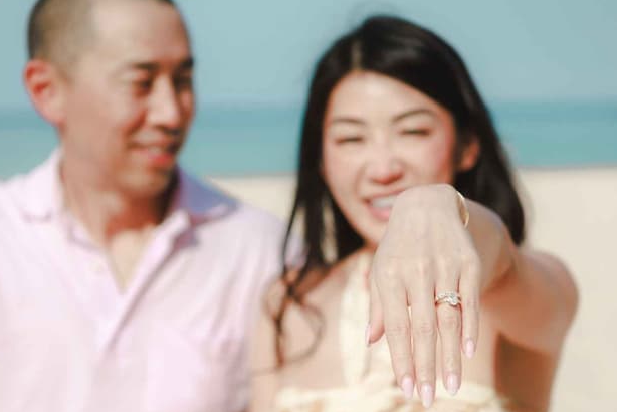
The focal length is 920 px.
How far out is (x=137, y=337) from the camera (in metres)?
2.35

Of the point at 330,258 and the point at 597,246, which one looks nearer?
the point at 330,258

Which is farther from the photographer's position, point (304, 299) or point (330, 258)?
point (330, 258)

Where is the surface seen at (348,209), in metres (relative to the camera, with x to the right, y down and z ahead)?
(0.09, 0.01, 2.15)

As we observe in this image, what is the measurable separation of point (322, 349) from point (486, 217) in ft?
2.41

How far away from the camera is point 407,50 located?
2.13 metres

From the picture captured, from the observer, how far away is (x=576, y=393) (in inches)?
203

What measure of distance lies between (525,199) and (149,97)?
1.04 meters

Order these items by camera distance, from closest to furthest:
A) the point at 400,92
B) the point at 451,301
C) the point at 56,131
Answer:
the point at 451,301, the point at 400,92, the point at 56,131

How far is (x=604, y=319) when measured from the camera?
651 cm

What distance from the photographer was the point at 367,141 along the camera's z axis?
2.09 m

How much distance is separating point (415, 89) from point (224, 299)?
79 cm

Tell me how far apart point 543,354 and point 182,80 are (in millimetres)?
1144

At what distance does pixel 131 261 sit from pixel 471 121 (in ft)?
3.17

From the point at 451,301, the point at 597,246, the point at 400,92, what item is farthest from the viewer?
the point at 597,246

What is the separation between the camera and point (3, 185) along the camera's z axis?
2.49 meters

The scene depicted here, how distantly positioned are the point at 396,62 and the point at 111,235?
3.01ft

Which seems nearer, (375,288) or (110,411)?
(375,288)

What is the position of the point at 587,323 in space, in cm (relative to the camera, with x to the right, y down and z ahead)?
(192, 81, 639)

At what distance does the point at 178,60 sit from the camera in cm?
239

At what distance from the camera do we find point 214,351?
2.41 m

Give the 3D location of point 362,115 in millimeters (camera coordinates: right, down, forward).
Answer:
(122, -206, 2097)

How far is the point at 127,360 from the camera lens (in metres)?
2.33
